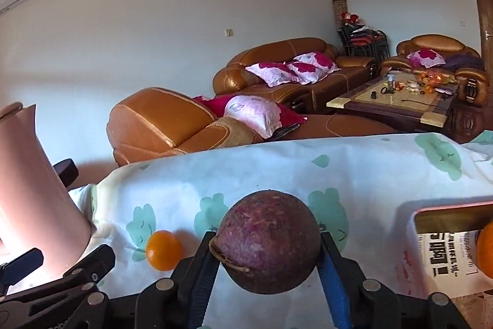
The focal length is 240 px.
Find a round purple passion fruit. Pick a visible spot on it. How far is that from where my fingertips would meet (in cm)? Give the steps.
Where the fingertips would meet: pixel (267, 242), depth ≈ 12.9 cm
Round purple passion fruit: pixel (269, 239), depth ≈ 9.2 cm
Ahead = object depth − fingertip depth = 9.2 − 12.9 = -3.7 cm
Right of the fingertips ≈ 0.0 cm
Down from the fingertips ≈ -1.2 cm
Distance = √(ahead² + right² + down²) = √((-3.7)² + 0.0² + (-1.2)²) = 3.9 cm
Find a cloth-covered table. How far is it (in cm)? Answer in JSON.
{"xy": [302, 172], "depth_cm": 19.4}
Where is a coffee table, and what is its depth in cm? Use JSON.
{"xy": [393, 100], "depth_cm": 136.0}
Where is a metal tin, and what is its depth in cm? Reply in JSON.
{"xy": [472, 215], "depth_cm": 13.2}
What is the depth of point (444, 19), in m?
2.384
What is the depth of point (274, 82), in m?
2.111
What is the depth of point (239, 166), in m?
0.219
